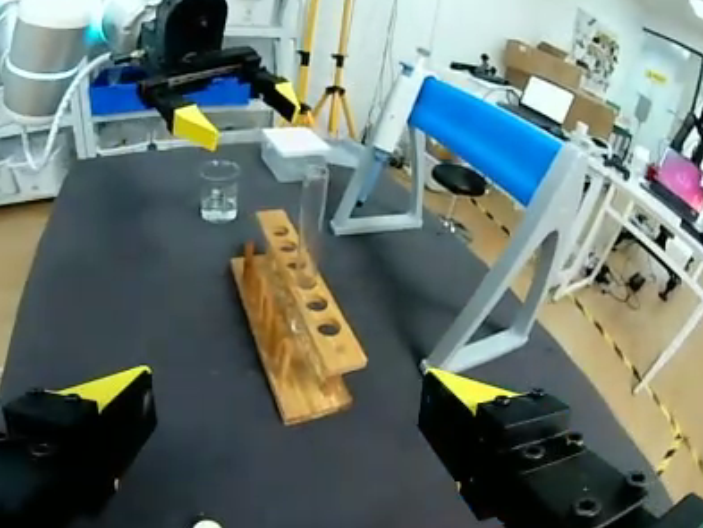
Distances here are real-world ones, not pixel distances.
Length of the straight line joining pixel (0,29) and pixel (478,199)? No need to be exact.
From pixel (0,29) to pixel (478,199) it is 280 cm.
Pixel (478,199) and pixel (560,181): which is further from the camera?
In this photo, of pixel (478,199) and pixel (560,181), the more distant one is pixel (478,199).
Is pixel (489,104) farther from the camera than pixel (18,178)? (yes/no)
no
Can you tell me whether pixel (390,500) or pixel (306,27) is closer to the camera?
When pixel (390,500) and pixel (306,27) are compared by distance to the camera, the closer is pixel (390,500).
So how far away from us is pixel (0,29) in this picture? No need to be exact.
The z-distance from the camera to pixel (0,29) is 30 cm.
